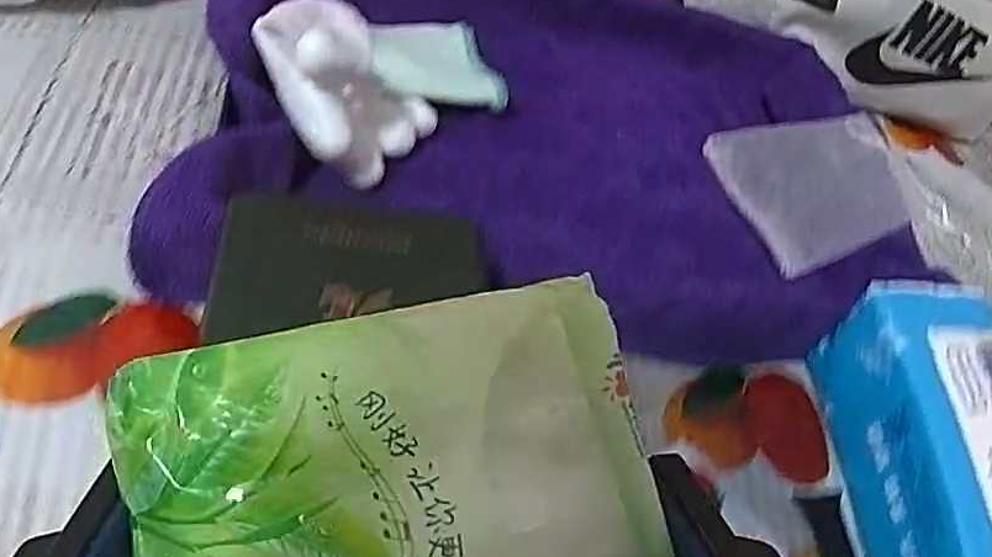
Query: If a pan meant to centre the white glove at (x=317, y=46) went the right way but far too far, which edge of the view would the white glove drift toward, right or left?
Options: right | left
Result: right
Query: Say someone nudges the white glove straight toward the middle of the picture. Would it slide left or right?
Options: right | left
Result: right
